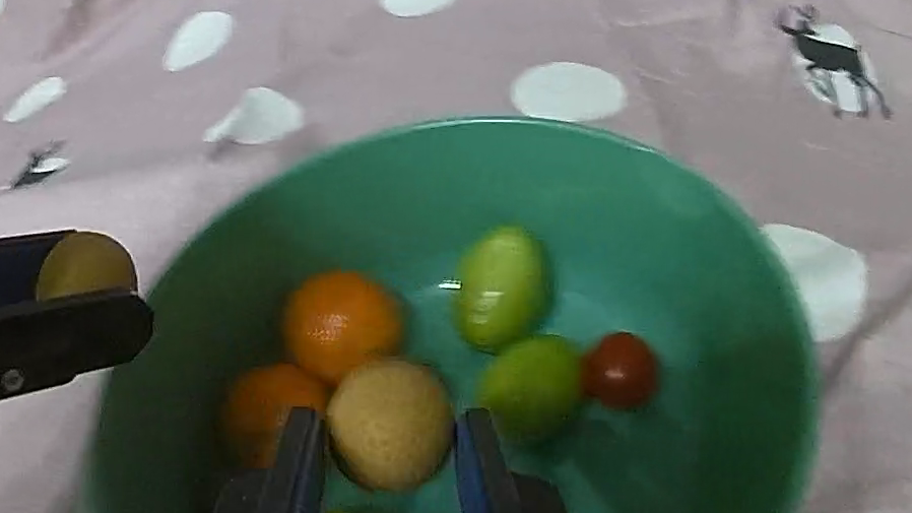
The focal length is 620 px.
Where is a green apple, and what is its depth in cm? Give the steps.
Position in the image: (500, 301)
Edge pixels: (458, 289), (548, 289)
Size in the image = 548 - 458 = 90 px
Physical size ≈ 3.5 cm
Depth = focal length · physical size / size in the image = 620 · 3.5 / 90 = 24.1 cm
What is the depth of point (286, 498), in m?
0.089
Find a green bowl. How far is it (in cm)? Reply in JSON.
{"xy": [697, 479], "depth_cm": 17.7}
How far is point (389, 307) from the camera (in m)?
0.232
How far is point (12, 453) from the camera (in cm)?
25.6
